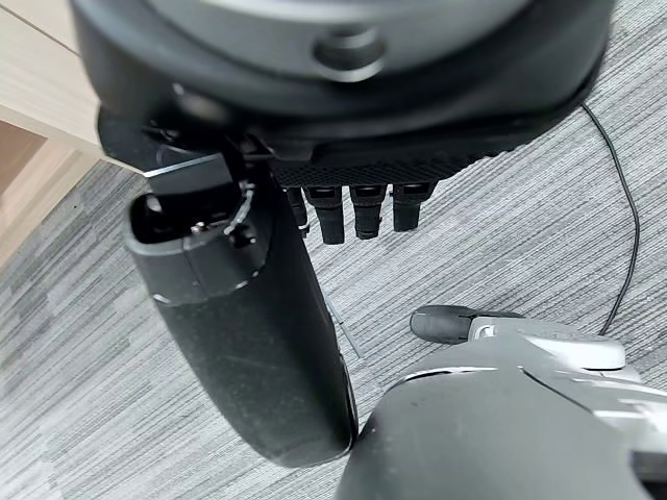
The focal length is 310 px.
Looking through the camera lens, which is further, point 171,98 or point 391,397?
point 391,397

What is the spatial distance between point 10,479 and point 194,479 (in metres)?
0.723

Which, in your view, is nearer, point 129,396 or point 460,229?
point 460,229

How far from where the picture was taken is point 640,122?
1.647 feet

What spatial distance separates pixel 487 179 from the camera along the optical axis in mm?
569

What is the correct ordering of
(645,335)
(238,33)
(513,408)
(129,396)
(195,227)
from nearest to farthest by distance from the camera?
(238,33)
(195,227)
(513,408)
(645,335)
(129,396)

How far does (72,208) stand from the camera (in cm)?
94.4

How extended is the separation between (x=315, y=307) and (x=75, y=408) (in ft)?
3.711

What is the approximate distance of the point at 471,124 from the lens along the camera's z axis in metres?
0.056

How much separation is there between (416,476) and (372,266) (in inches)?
21.58

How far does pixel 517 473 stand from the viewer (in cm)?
7.5

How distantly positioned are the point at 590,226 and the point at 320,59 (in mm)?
632

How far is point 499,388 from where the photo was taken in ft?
0.386

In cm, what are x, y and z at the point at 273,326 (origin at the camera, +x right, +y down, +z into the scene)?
(-1.2, 1.4, 6.7)

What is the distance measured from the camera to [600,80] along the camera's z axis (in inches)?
21.08

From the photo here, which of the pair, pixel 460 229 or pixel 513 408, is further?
pixel 460 229

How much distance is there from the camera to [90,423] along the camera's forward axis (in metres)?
0.847

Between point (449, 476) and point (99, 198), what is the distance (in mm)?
1101

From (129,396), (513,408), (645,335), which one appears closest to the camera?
(513,408)

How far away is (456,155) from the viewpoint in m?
0.066

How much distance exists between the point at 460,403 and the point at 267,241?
8.9 centimetres

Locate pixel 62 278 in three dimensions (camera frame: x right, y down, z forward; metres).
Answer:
(-0.788, 0.059, 0.930)

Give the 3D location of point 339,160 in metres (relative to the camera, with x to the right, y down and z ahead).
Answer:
(0.001, -0.020, 0.066)
